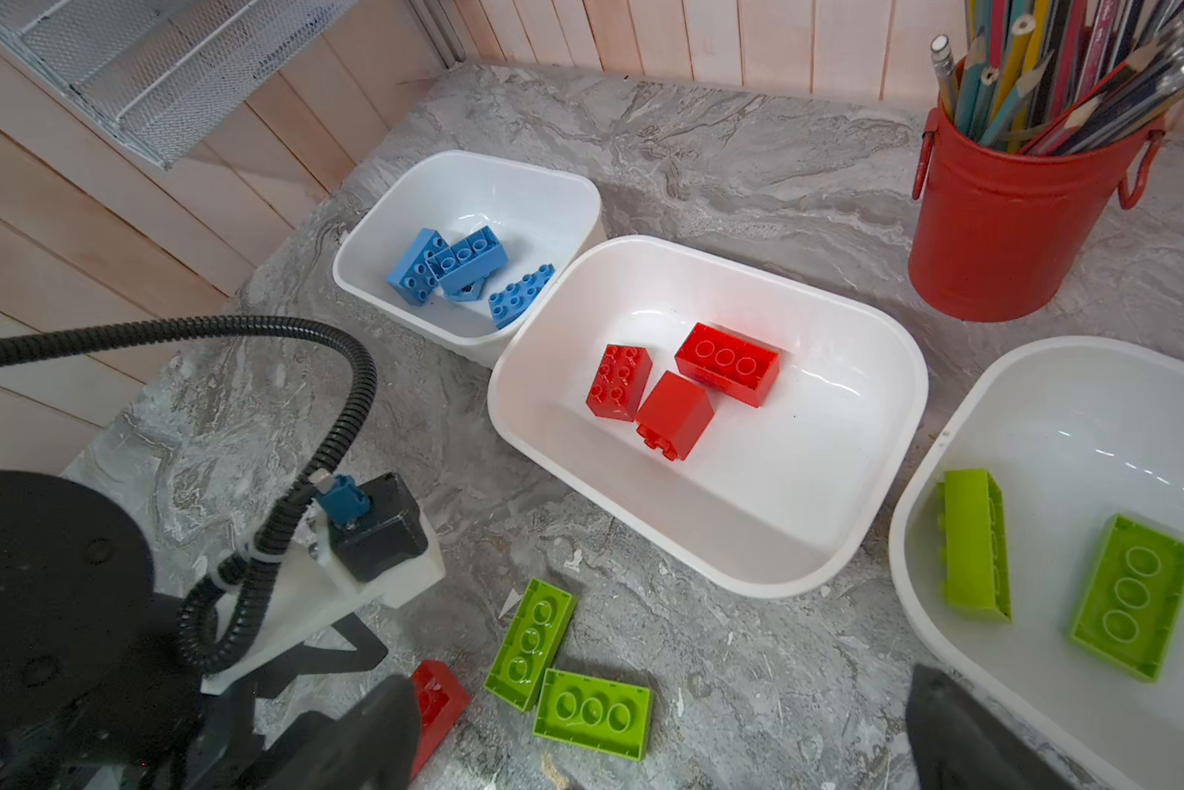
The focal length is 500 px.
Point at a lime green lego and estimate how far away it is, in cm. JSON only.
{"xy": [1133, 596], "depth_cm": 23.4}
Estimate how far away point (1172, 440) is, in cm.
24.5
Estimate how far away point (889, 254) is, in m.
0.371
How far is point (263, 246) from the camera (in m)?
0.642
